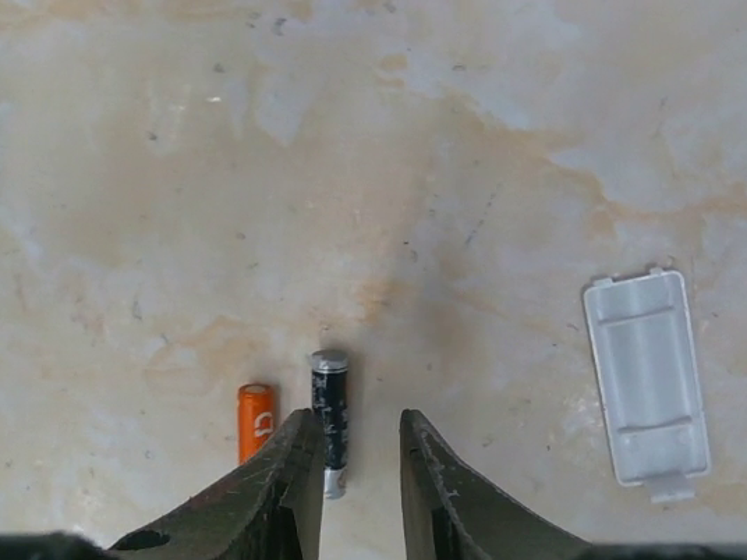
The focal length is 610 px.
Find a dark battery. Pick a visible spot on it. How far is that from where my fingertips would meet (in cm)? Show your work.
Where the fingertips would meet: pixel (357, 421), depth ≈ 14.9 cm
Dark battery: pixel (330, 361), depth ≈ 16.1 cm
Forward = object depth − fingertip depth = 16.1 − 14.9 = 1.2 cm
Right of the fingertips ≈ -0.7 cm
Down from the fingertips ≈ -1.4 cm
Straight-line distance = √(forward² + right² + down²) = √(1.2² + (-0.7)² + (-1.4)²) = 2.0 cm
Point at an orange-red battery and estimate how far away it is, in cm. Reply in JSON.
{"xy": [257, 396], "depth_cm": 16.9}
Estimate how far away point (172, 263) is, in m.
0.17
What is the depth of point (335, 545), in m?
0.18
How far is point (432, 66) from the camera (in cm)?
14.7
